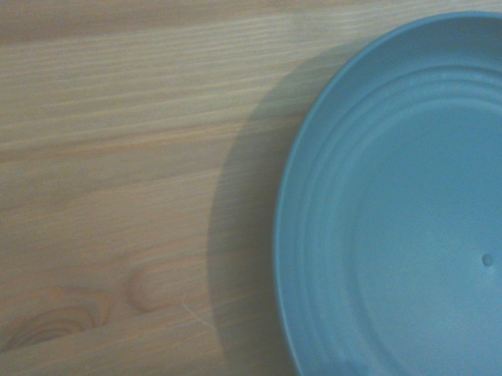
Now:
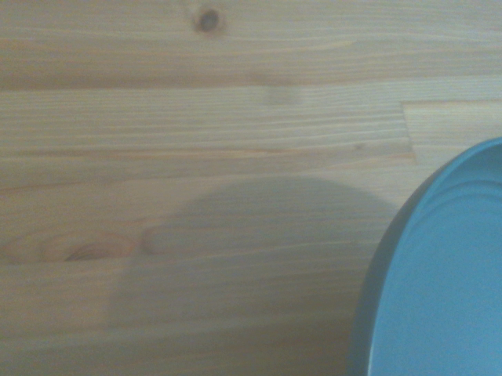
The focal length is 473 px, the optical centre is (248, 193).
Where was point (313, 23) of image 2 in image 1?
out of view
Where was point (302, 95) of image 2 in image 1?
[345, 22]
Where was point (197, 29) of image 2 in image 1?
out of view
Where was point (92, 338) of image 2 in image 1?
out of view
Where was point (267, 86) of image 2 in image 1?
[293, 12]
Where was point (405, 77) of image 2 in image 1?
out of view
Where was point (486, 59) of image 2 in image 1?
out of view
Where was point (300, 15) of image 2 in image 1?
out of view
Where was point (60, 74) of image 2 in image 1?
out of view
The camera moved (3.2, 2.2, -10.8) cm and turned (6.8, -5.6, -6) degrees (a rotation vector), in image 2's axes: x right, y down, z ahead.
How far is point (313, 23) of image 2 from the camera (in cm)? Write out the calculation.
Match in image 1: out of view, so can't triangulate
Depth by eye ≈ 32.8 cm
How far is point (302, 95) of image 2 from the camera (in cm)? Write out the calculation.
Match in image 1: (345, 22)
Lens distortion: small
Without the rotation = (345, 22) rotated by (-6.8, 5.6, 6) degrees = (405, 93)
Parallax in x = 405 - 302 = 103 px
Pixels from centre = 405 - 248 = 157 px
Depth = (focal length · move right - pixels from centre · move ahead) / parallax = (473 · 3.2 - 157 · (-10.8)) / 103 = (1513.6 - (-1695.6)) / 103 = 3209.2 / 103 = 31.2 cm
